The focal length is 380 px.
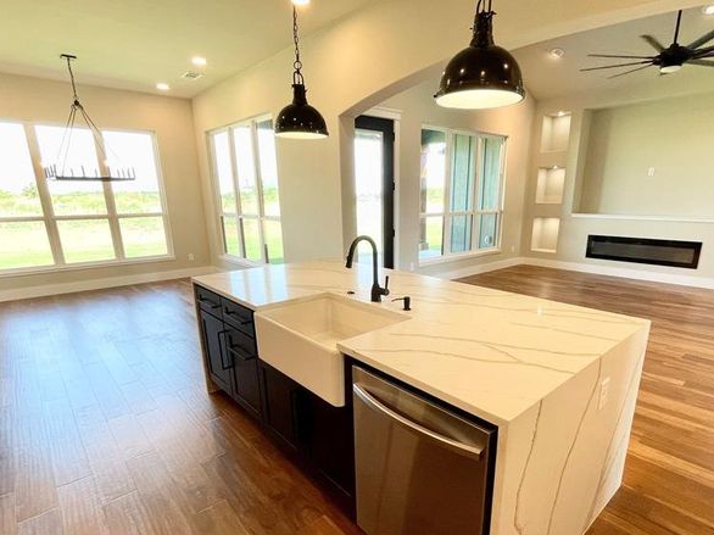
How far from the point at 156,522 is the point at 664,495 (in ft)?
8.15

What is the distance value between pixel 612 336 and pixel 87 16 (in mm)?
5022

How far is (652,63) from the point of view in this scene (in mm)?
4379

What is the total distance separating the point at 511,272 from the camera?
7.09 metres

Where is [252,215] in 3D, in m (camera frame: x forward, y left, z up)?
(6.32, 1.62, 0.78)

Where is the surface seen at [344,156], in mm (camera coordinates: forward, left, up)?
(4213, 111, 1138)

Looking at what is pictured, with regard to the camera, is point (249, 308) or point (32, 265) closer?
point (249, 308)

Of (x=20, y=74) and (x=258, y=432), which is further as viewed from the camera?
(x=20, y=74)

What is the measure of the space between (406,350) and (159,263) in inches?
265

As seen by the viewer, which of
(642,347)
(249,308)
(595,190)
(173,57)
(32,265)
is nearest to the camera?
(642,347)

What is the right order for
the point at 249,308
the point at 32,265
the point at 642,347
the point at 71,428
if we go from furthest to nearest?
the point at 32,265
the point at 71,428
the point at 249,308
the point at 642,347

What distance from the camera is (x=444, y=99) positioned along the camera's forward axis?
1.67 metres

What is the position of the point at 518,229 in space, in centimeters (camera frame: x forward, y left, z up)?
(776, -334, 73)

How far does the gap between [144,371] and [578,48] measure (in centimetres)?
659

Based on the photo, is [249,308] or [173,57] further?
[173,57]

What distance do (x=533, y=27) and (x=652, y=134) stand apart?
5.68 metres

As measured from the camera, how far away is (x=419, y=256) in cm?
615

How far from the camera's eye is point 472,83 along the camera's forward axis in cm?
146

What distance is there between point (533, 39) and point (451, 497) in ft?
9.66

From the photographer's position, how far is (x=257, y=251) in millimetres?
6438

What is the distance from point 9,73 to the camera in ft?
18.6

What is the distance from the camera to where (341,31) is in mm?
4010

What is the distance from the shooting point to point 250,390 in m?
2.29
